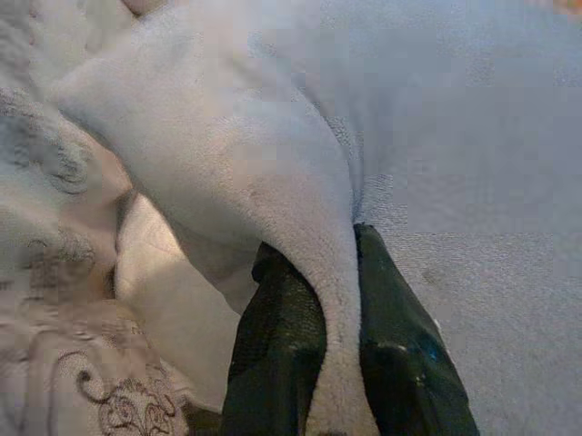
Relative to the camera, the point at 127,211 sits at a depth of 45.6 centimeters.
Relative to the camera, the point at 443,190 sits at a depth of 10.7 centimeters.
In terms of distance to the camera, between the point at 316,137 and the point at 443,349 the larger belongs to the point at 316,137.
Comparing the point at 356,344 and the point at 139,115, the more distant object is the point at 139,115.
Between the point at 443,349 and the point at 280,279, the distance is 2.9 centimeters.
